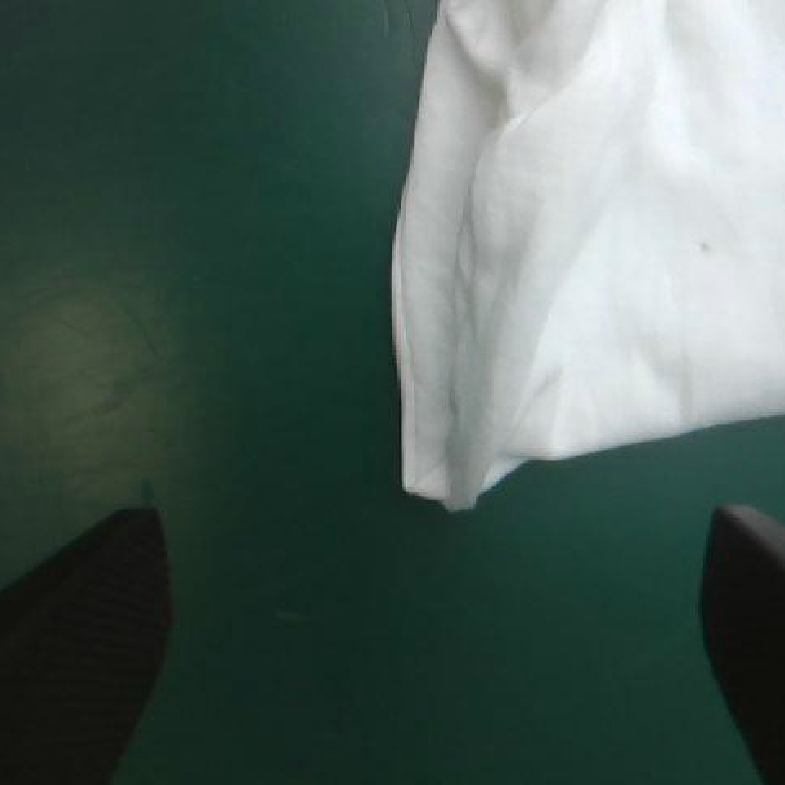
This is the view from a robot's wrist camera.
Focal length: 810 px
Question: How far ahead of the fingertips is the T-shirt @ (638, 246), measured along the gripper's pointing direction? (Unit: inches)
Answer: Looks like 3.6 in.

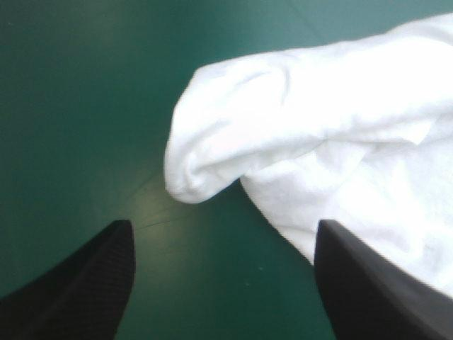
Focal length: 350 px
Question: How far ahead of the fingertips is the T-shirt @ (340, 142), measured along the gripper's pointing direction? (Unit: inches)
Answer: Looks like 2.8 in.

